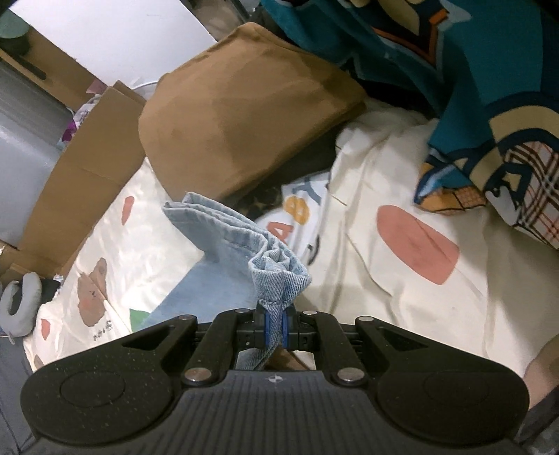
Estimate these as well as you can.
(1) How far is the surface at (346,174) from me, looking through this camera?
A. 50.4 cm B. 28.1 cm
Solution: B. 28.1 cm
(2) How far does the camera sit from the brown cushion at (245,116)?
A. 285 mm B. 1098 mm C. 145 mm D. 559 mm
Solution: A. 285 mm
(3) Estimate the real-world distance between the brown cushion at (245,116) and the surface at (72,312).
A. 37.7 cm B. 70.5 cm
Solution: B. 70.5 cm
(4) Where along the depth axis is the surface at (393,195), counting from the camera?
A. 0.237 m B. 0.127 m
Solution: A. 0.237 m
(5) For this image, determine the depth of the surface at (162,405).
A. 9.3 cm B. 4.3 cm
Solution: B. 4.3 cm
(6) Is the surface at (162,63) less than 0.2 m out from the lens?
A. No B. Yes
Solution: A. No
